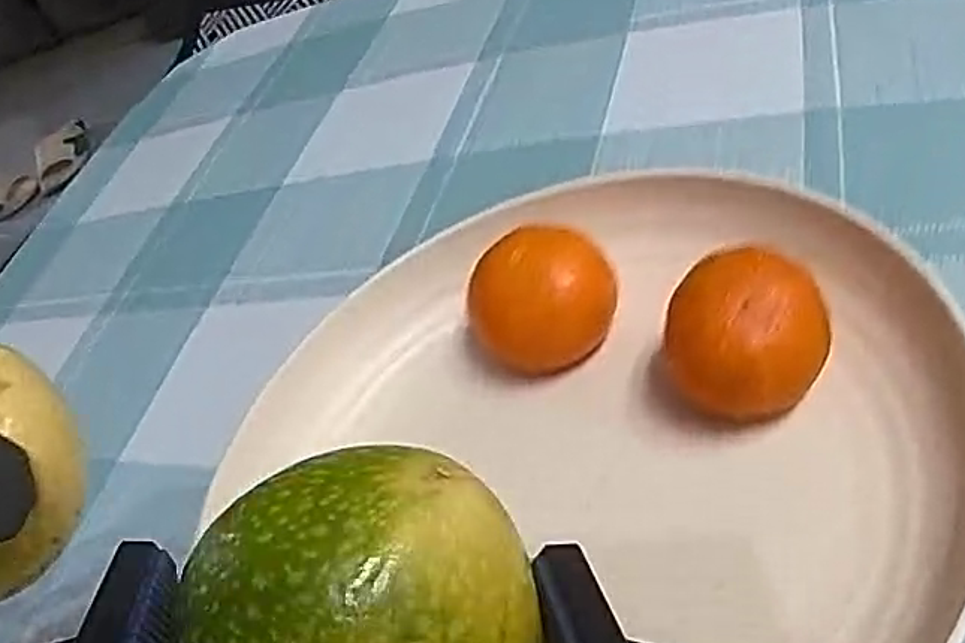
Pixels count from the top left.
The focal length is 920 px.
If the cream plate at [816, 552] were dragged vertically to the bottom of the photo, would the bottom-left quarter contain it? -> no
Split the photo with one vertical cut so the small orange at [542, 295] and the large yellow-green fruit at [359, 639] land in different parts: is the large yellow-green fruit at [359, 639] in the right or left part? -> left
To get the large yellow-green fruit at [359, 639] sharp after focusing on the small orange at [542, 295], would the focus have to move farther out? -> no
